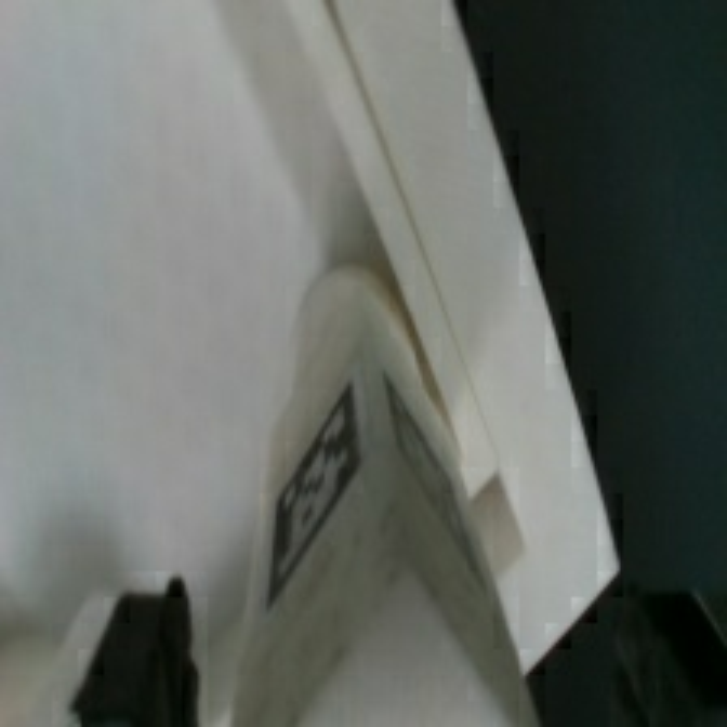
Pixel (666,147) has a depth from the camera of 14.6 cm.
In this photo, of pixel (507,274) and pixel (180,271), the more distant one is pixel (180,271).
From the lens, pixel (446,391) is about 12.3 cm away.
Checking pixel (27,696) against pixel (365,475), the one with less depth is pixel (365,475).
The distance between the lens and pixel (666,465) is 16.6 cm.
